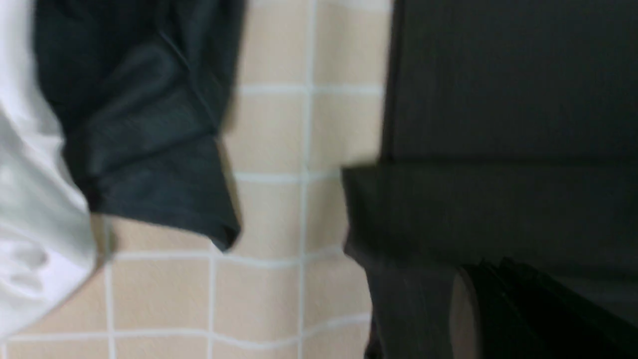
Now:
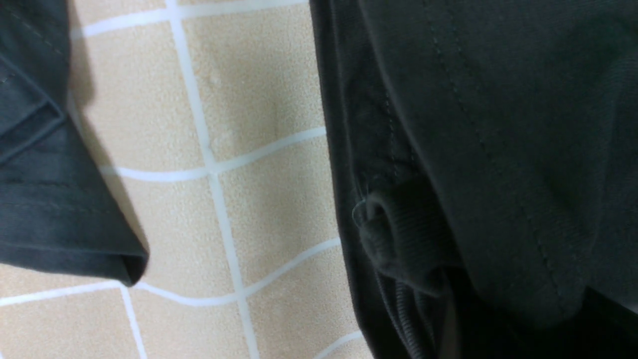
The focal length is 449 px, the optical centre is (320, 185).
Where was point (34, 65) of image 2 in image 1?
[211, 101]
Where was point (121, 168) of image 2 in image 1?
[239, 174]
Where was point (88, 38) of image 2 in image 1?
[241, 92]
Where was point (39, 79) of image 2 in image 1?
[212, 110]
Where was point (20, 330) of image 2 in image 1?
[130, 278]
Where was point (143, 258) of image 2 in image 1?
[236, 233]
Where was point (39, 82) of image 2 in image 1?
[211, 112]
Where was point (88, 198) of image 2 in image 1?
[217, 188]
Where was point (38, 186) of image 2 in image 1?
[188, 175]
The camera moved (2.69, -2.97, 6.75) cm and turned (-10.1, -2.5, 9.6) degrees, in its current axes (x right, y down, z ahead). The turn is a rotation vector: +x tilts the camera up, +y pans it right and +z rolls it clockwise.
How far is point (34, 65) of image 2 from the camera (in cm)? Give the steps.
In image 1: (211, 101)
Lens distortion: small
With the camera's turn undone = (211, 101) rotated by (10.1, 2.5, -9.6) degrees = (207, 36)
Shift in x = 207 - 34 = 173 px
Pixels from centre = 207 - 320 = -113 px
Depth = (focal length * move right - pixels from centre * move ahead) / shift = (449 * 2.69 - (-113) * 6.75) / 173 = (1207.81 - (-762.75)) / 173 = 1970.56 / 173 = 11.4 cm
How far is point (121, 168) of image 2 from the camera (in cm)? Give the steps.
In image 1: (239, 174)
Lens distortion: small
With the camera's turn undone = (239, 174) rotated by (10.1, 2.5, -9.6) degrees = (250, 107)
Shift in x = 250 - 121 = 129 px
Pixels from centre = 250 - 320 = -70 px
Depth = (focal length * move right - pixels from centre * move ahead) / shift = (449 * 2.69 - (-70) * 6.75) / 129 = (1207.81 - (-472.5)) / 129 = 1680.31 / 129 = 13.0 cm
